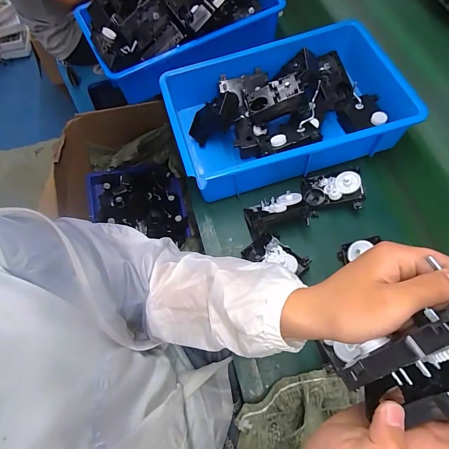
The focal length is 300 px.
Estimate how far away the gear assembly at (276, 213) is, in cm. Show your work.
Opposite edges: (246, 224), (307, 204)
Real size ≈ 11.0 cm
Size in pixels = sqrt((307 - 246)^2 + (224 - 204)^2) = 64 px
Distance from the camera = focal length * real size / size in pixels = 300 * 11.0 / 64 = 51.6 cm
